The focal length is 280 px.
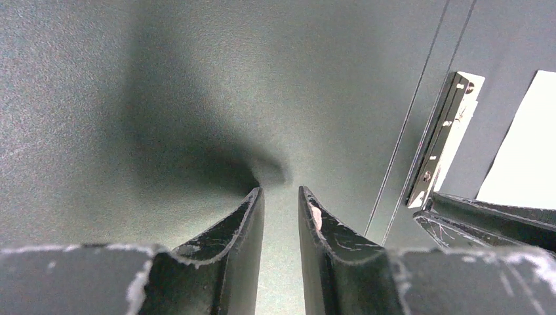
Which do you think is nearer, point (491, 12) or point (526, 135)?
point (491, 12)

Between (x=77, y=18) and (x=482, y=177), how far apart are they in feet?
0.972

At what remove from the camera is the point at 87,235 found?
0.386 ft

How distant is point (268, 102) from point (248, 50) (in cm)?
2.5

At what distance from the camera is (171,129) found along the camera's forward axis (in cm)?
11.7

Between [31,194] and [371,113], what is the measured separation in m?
0.159

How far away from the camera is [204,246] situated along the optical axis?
0.076m

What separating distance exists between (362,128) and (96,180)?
0.133 m

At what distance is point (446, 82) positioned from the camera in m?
0.179

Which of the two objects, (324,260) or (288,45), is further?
(288,45)

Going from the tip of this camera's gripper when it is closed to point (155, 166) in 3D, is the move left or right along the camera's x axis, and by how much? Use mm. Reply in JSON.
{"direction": "left", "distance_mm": 52}

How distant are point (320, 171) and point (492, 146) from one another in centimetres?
17.1

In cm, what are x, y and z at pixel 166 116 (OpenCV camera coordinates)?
(-4.7, -1.7, 11.4)

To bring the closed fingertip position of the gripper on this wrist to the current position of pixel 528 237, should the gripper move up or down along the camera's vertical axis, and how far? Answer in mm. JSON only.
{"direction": "down", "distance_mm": 27}

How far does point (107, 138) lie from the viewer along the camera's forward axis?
107 millimetres

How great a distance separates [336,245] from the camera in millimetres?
76

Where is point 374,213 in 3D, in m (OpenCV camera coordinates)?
(0.066, 0.039, 0.203)

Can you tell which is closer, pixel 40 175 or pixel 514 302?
pixel 514 302

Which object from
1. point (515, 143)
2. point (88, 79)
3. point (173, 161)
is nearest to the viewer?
point (88, 79)

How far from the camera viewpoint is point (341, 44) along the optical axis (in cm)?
13.6

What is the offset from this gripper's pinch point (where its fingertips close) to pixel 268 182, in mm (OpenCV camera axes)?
(-6, -6, 2)

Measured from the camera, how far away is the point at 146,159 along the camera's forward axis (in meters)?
0.117

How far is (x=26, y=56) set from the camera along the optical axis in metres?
0.087

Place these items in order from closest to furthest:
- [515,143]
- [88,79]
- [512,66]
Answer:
[88,79] < [512,66] < [515,143]

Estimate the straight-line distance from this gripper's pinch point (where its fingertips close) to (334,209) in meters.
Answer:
0.050

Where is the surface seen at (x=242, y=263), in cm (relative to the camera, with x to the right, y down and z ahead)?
(-1.1, 2.8, 7.5)

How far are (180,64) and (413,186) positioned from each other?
0.179m
